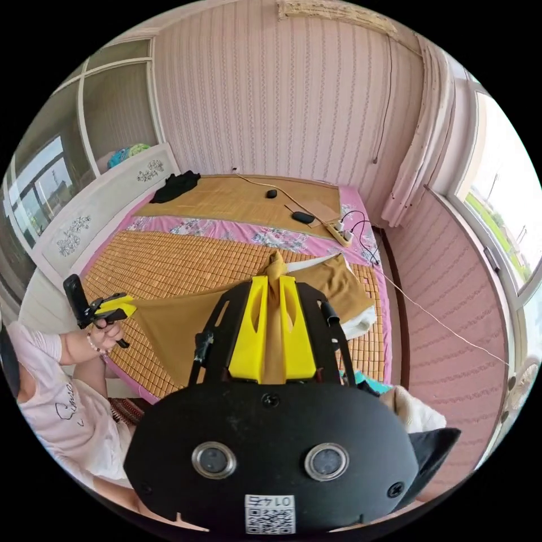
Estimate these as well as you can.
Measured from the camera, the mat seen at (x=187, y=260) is 0.709 m away.
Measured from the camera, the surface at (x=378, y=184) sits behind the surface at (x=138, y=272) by 0.463 m.
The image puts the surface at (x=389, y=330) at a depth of 0.502 m.
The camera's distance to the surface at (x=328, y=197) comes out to 1.065 m.
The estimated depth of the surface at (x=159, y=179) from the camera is 1.218 m.
